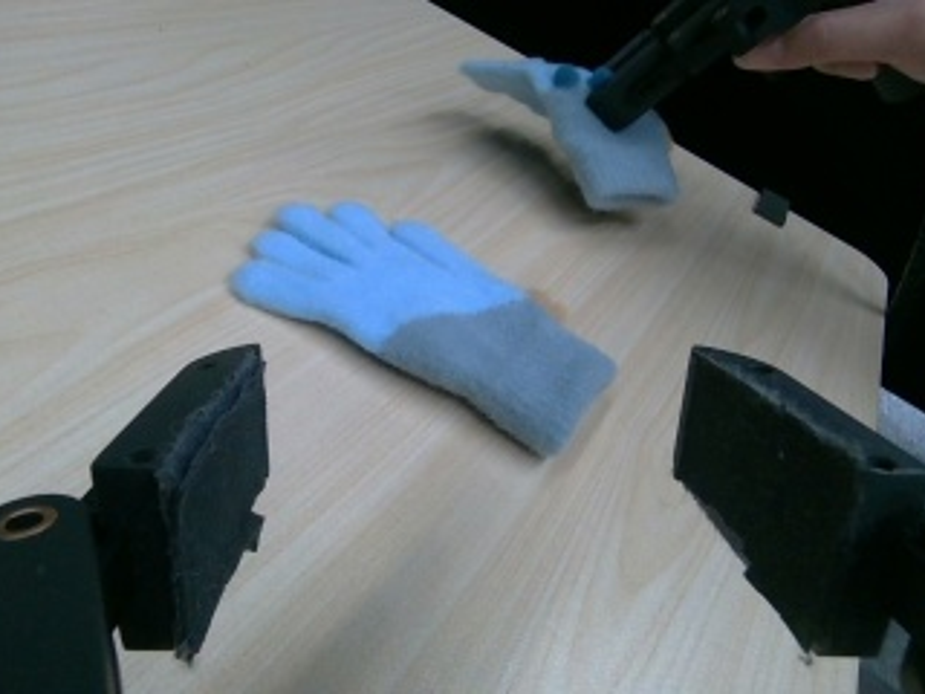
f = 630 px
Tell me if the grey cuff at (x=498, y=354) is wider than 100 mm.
No
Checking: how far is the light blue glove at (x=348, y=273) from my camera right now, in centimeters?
Depth: 22.3 cm.
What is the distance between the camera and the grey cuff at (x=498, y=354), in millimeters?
I'd estimate 208 mm.
